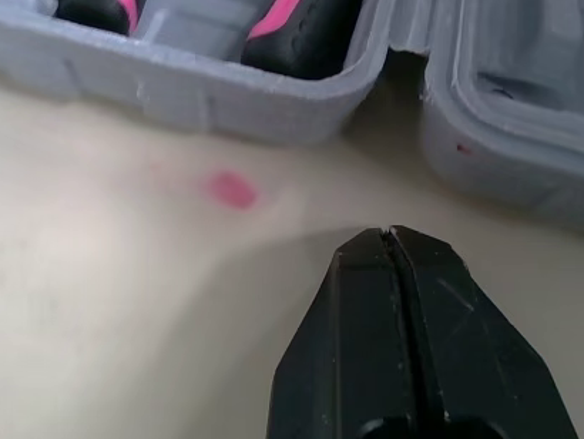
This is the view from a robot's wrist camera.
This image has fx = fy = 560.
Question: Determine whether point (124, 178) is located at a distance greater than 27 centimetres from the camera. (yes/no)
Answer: no

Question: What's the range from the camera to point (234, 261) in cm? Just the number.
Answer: 10.5

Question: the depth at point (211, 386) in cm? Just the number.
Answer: 9.5

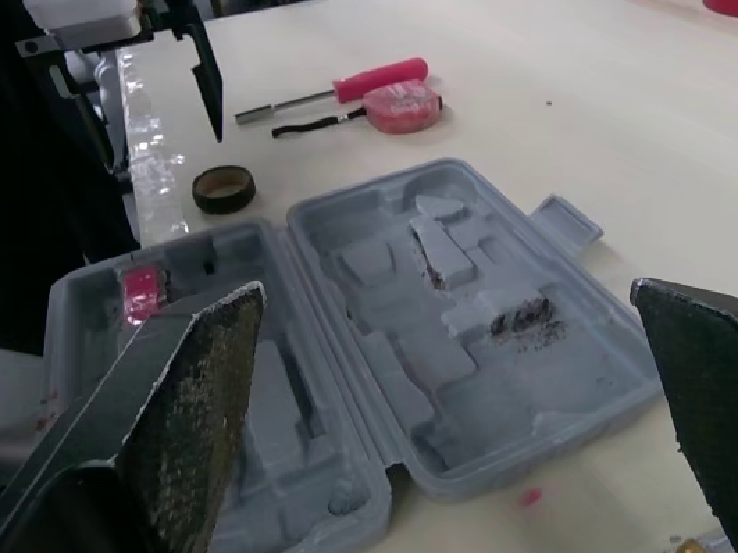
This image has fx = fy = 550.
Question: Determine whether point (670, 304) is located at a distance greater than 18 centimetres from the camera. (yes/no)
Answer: no

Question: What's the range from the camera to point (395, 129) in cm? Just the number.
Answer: 42.1

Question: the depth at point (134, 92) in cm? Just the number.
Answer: 60.0

